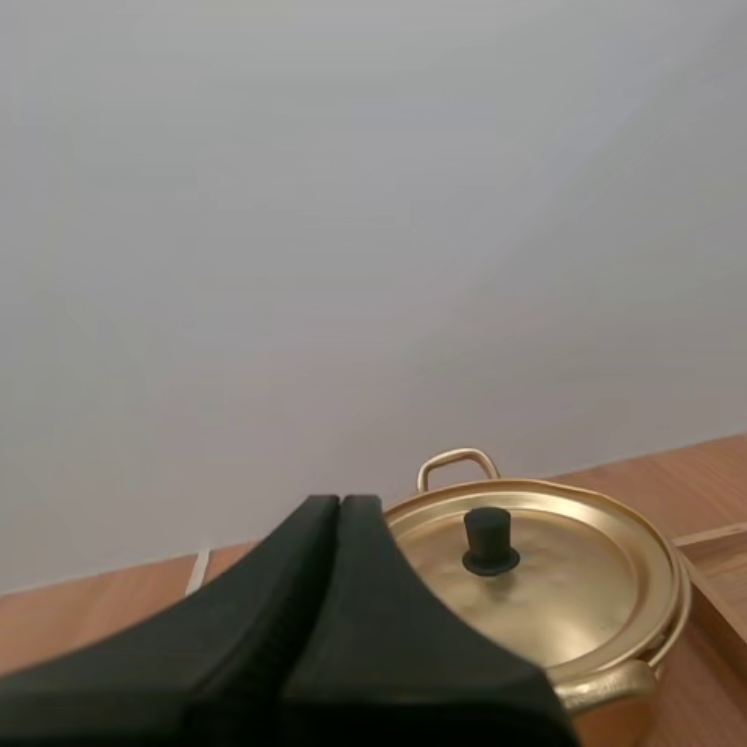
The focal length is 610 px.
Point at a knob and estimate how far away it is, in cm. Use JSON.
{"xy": [492, 556], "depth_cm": 28.7}
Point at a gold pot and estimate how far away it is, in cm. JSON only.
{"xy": [585, 590], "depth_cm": 27.1}
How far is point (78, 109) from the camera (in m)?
0.389
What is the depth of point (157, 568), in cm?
49.0
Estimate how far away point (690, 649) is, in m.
0.319
